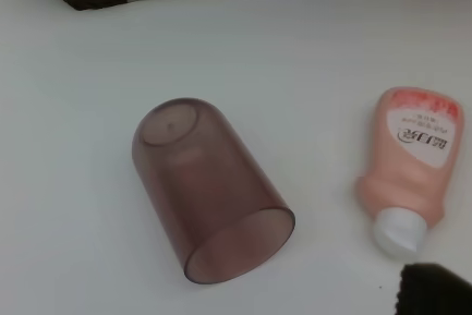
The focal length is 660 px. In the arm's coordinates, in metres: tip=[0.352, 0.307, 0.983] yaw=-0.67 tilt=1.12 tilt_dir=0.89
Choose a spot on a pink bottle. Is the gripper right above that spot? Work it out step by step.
Pink bottle: at (408, 169)
Where the gripper would land: below the picture
Offset right in the picture ≈ 0.137 m
Offset up in the picture ≈ 0.161 m
Picture right, in the arm's axes = (cos(yaw), sin(yaw)) = (cos(-0.67), sin(-0.67)) = (0.784, -0.621)
Picture up, in the arm's axes = (-sin(yaw), cos(yaw)) = (0.621, 0.784)
Move = offset right × picture right + offset up × picture up = 0.137 × (0.784, -0.621) + 0.161 × (0.621, 0.784) = (0.207, 0.041) m
Target = tip + move = (0.352, 0.307) + (0.207, 0.041) = (0.559, 0.348) m
Length of the move = √(0.207² + 0.041²) = 0.211 m
Lined up (within 0.02 m)? 0.211 ≥ 0.02, so no
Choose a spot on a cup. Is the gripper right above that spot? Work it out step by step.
Cup: at (208, 190)
Where the gripper would land: below the picture
Offset right in the picture ≈ 0.026 m
Offset up in the picture ≈ 0.135 m
Picture right, in the arm's axes = (cos(yaw), sin(yaw)) = (cos(-0.67), sin(-0.67)) = (0.784, -0.621)
Picture up, in the arm's axes = (-sin(yaw), cos(yaw)) = (0.621, 0.784)
Move = offset right × picture right + offset up × picture up = 0.026 × (0.784, -0.621) + 0.135 × (0.621, 0.784) = (0.104, 0.090) m
Target = tip + move = (0.352, 0.307) + (0.104, 0.090) = (0.456, 0.397) m
Length of the move = √(0.104² + 0.090²) = 0.138 m
Lined up (within 0.02 m)? 0.138 ≥ 0.02, so no
